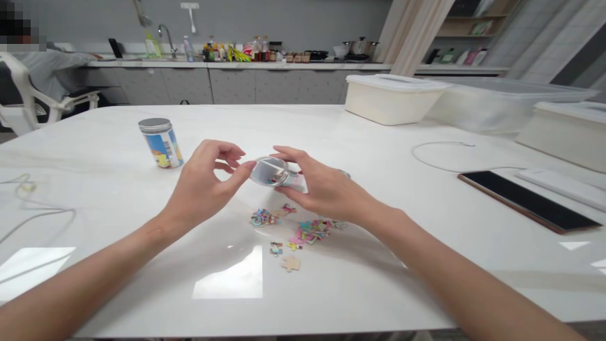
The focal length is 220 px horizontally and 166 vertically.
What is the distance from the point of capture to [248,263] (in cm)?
25.4

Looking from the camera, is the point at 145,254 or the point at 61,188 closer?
the point at 145,254

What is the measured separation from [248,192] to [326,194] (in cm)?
16.9

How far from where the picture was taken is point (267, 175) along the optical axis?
12.76 inches

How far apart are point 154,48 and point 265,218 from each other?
2.653 metres

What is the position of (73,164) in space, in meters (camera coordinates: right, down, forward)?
(-0.477, -0.015, 0.371)

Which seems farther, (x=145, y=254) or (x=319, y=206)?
(x=319, y=206)

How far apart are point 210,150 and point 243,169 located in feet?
0.152

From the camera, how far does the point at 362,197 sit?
0.259 m

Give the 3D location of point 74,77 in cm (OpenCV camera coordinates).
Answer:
(-190.0, -103.8, 146.0)

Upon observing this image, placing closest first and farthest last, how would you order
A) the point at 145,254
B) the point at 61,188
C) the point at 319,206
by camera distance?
1. the point at 145,254
2. the point at 319,206
3. the point at 61,188

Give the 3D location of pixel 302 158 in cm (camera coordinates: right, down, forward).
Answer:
(-0.3, -1.9, 25.8)

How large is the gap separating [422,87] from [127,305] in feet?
2.716

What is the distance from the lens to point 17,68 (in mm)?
950

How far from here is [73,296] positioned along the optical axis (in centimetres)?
14.9

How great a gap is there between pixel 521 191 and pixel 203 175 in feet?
1.755

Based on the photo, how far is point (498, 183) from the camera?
474 mm

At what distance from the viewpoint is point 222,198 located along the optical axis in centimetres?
21.4

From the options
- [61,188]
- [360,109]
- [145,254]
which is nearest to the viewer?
[145,254]

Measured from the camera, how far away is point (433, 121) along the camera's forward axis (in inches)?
32.03

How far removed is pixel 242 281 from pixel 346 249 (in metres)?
0.135

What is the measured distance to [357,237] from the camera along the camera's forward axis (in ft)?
1.024
